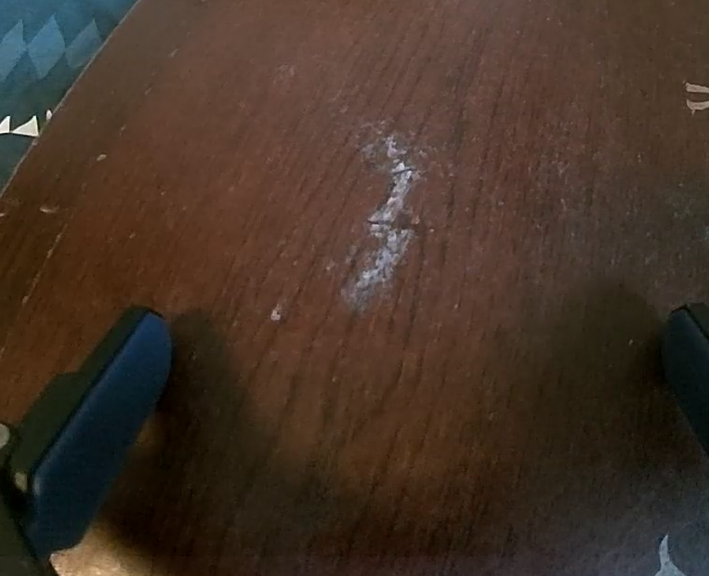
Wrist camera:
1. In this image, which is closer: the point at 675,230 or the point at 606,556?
point at 606,556
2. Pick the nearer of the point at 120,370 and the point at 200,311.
point at 120,370
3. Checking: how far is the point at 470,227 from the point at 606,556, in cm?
7.6
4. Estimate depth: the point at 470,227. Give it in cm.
12.3
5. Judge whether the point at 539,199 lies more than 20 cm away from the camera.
no
